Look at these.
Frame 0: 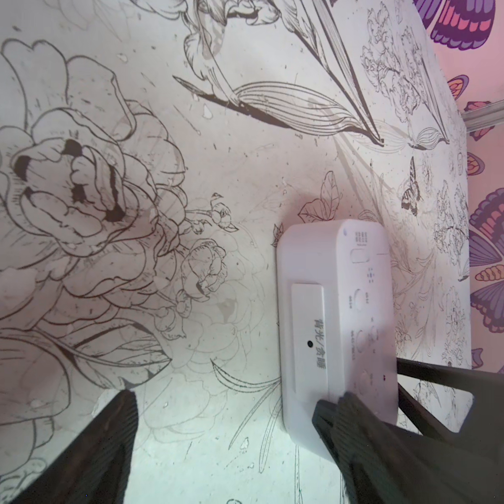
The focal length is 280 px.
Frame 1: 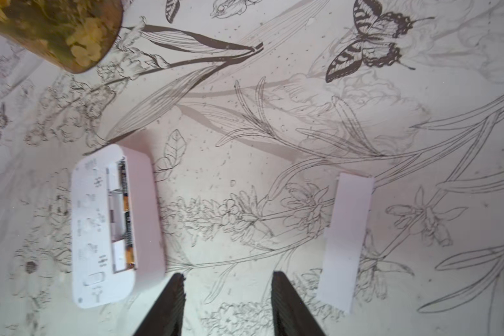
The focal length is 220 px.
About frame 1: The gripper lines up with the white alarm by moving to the left.
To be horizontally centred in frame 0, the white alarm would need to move left.
